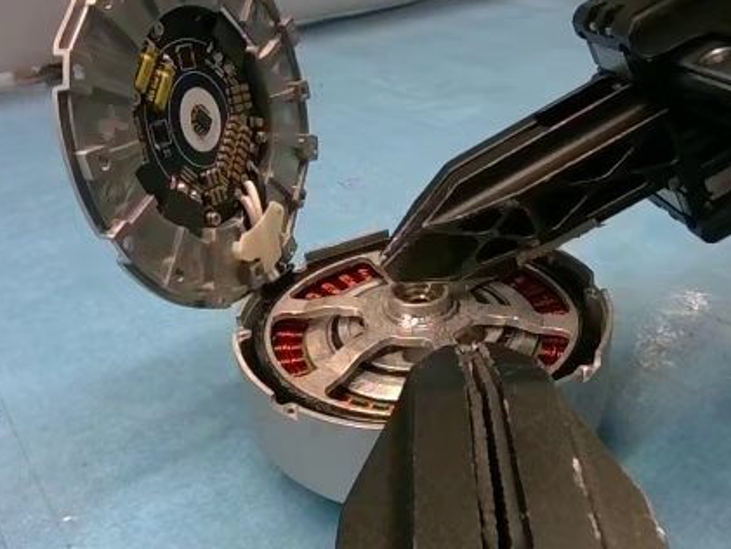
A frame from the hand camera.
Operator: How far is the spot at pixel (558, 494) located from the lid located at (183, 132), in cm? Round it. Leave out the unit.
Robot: 12
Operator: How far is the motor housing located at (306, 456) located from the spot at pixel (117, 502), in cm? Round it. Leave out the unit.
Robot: 5
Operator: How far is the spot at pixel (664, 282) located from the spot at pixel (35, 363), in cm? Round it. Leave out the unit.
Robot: 20
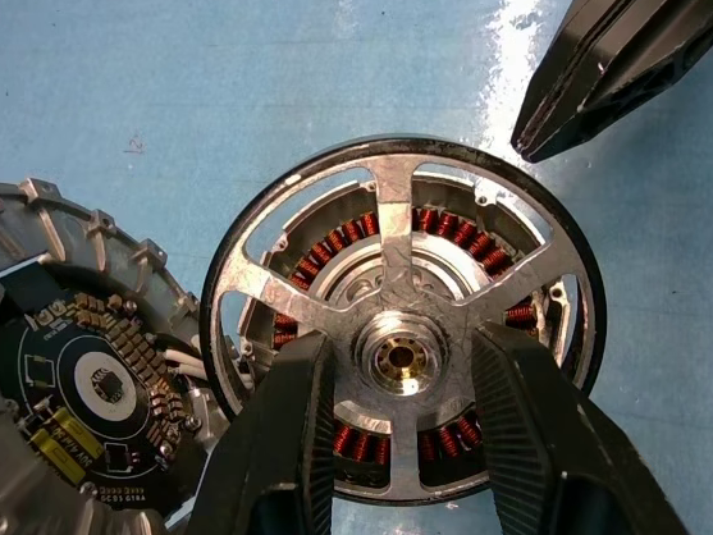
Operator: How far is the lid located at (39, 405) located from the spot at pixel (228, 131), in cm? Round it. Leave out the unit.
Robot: 16
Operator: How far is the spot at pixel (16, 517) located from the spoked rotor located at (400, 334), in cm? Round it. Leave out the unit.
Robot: 7
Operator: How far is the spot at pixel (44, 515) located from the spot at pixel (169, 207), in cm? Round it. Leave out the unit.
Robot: 16
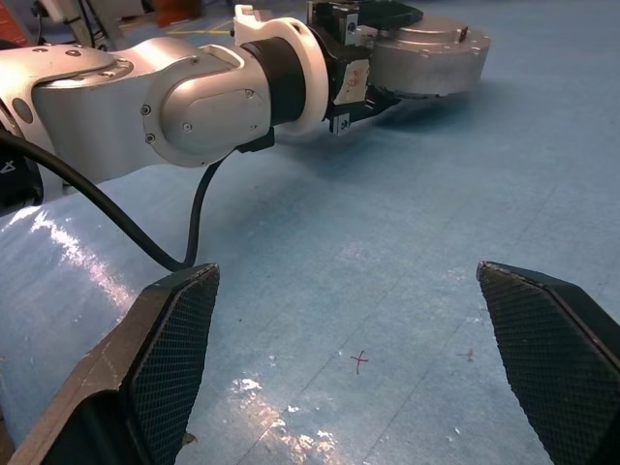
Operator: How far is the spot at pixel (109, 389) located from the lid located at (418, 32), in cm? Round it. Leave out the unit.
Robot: 26
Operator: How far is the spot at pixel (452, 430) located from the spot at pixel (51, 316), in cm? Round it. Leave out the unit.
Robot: 22
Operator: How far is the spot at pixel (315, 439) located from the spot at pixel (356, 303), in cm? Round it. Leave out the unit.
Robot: 6
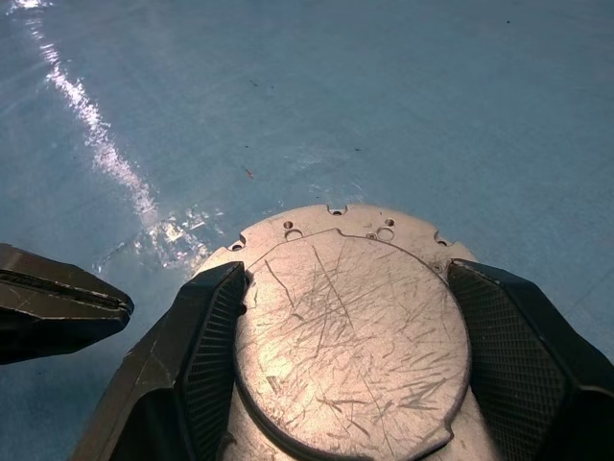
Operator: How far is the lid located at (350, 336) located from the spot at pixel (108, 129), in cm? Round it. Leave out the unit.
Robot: 23
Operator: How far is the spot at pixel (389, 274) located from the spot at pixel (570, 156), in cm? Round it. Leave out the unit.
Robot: 17
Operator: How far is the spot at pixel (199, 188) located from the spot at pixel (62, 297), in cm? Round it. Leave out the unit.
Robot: 11
